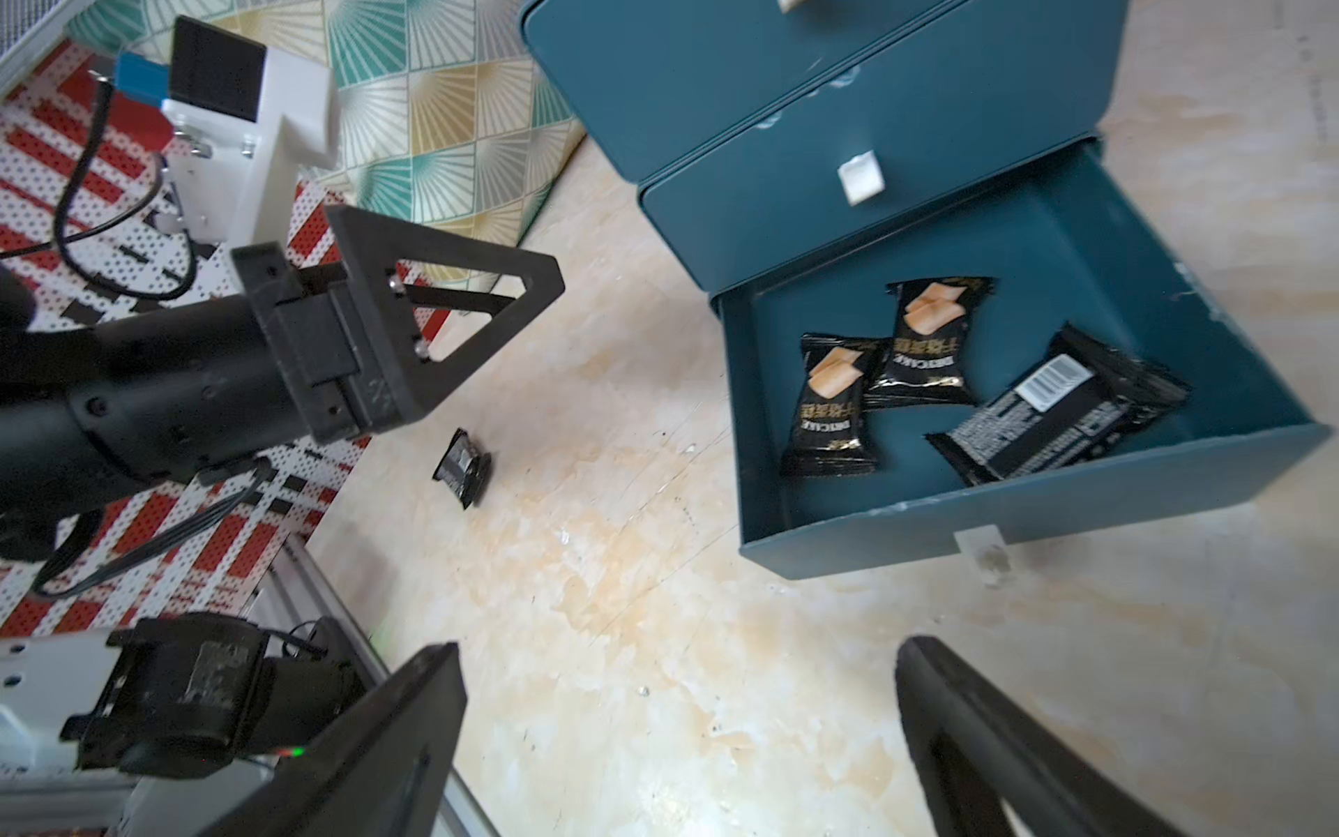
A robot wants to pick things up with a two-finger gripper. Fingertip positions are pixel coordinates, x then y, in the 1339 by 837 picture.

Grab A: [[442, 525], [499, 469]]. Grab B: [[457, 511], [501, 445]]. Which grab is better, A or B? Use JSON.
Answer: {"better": "B", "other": "slips"}

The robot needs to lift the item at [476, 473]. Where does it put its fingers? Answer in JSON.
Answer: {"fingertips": [[449, 498], [485, 439]]}

